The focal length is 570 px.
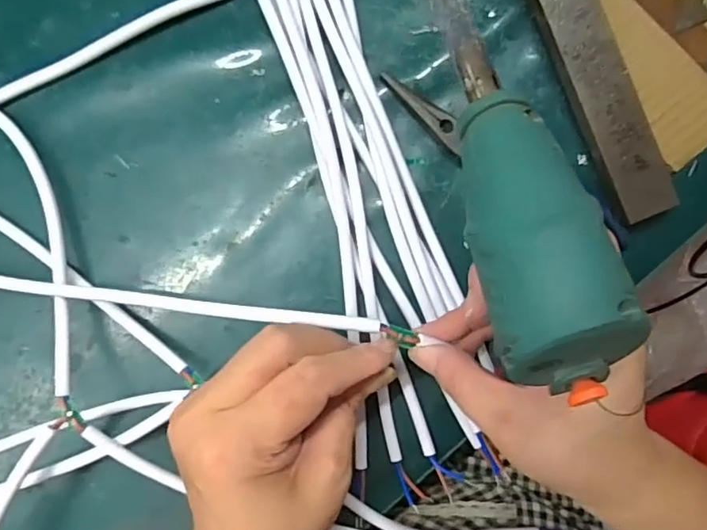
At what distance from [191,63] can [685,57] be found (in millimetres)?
268

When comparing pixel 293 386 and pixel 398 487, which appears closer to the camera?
pixel 293 386

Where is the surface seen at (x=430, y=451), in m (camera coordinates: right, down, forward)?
(0.042, 0.099, 0.294)

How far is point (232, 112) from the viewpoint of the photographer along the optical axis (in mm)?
315

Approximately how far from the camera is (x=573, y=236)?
153 millimetres

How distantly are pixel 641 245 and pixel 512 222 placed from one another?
16.8cm

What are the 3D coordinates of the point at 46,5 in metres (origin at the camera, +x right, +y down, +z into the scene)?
(-0.159, -0.136, 0.327)

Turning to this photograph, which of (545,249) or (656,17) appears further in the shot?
(656,17)

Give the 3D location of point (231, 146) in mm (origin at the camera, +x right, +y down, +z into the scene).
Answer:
(-62, -62, 313)

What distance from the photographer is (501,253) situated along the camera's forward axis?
0.16 metres

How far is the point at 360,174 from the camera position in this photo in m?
0.30

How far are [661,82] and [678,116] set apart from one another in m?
0.02

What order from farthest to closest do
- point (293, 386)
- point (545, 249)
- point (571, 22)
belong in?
point (571, 22), point (293, 386), point (545, 249)

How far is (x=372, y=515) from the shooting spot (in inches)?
11.72

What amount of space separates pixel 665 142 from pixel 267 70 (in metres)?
0.22

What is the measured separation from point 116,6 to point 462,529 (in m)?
0.38

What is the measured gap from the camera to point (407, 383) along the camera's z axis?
0.972 ft

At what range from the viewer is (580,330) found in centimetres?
14.6

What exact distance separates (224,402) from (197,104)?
16.8 cm

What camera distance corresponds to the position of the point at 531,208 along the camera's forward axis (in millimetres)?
160

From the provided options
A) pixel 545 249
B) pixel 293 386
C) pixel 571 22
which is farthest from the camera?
pixel 571 22

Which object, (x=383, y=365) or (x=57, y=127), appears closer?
(x=383, y=365)

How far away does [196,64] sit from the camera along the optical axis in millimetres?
318
